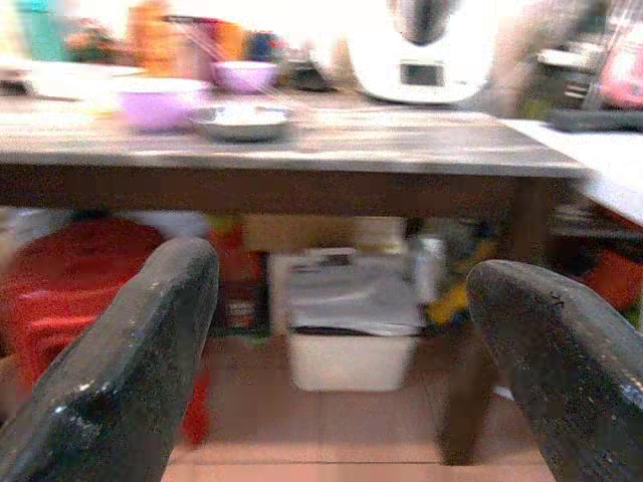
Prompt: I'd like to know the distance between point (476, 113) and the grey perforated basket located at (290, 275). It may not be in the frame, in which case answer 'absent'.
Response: absent

Prompt: Under 2000 millimetres from the camera, the white bin? (Y/N)
It may not be in the frame, in which case answer 'absent'.
Response: Y.

